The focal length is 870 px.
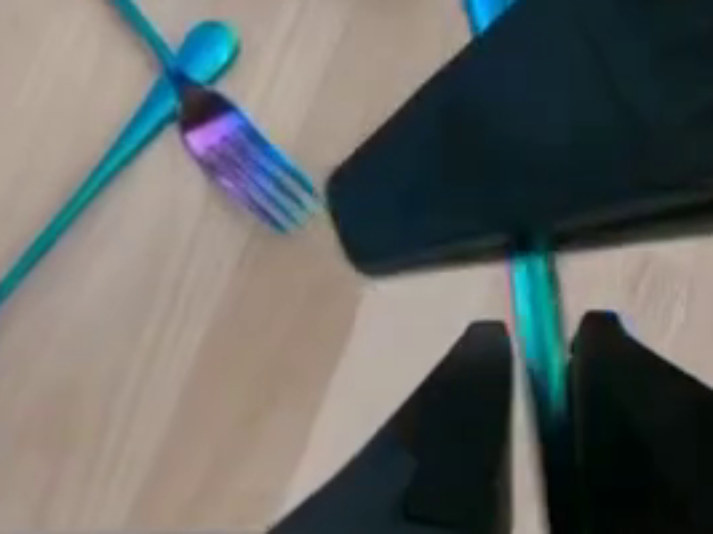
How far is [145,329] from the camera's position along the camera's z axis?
0.994 ft

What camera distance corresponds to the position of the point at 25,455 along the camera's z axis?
0.941 ft

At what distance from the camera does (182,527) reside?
300 millimetres

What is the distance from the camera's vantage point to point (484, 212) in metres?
0.10

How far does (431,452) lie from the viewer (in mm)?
70

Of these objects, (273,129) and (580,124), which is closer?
(580,124)

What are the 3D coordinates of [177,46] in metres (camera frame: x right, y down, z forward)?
(-0.064, -0.080, 0.317)

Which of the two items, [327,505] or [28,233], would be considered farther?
[28,233]

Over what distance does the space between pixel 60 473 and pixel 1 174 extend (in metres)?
0.10

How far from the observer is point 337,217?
0.10 meters

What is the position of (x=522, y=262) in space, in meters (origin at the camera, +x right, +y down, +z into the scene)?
(0.020, -0.001, 0.105)

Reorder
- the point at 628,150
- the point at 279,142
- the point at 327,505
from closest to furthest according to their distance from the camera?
the point at 327,505, the point at 628,150, the point at 279,142

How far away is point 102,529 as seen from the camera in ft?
0.96

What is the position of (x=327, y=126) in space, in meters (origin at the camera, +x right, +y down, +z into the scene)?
(-0.011, -0.054, 0.332)

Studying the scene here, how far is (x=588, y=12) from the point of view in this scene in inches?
3.75

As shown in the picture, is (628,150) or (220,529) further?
(220,529)

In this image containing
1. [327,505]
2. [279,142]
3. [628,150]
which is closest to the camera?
[327,505]

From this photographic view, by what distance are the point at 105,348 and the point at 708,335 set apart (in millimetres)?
256

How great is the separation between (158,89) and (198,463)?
130 millimetres

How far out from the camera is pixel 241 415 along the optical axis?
0.31m

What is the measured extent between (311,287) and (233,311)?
1.16 inches

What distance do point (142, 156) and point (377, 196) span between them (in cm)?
22.2

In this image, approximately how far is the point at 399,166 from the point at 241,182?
0.726 feet
